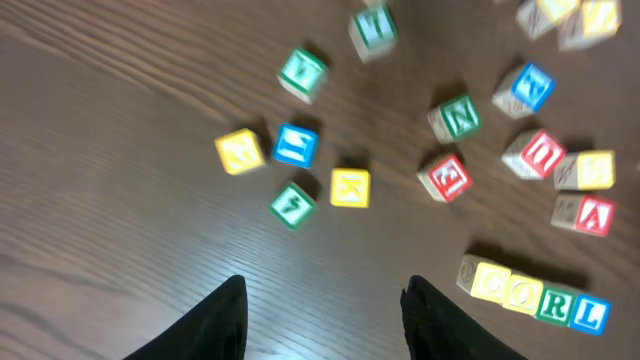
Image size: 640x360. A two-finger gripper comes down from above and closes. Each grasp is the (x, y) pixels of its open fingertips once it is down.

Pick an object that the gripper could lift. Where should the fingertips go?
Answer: [[418, 101], [479, 138]]

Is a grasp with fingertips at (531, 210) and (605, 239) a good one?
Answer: Yes

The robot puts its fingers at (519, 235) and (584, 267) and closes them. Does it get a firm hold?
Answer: No

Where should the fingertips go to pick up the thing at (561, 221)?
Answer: [[529, 221], [615, 211]]

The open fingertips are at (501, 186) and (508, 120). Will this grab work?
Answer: No

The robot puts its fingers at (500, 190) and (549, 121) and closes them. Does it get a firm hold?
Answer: Yes

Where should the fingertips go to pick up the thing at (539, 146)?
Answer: [[522, 189], [530, 123]]

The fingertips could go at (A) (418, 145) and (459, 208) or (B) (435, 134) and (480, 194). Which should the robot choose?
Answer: A

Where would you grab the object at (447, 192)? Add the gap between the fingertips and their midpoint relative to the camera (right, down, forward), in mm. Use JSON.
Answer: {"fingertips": [[416, 194], [461, 160]], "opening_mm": 52, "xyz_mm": [106, -3, 295]}

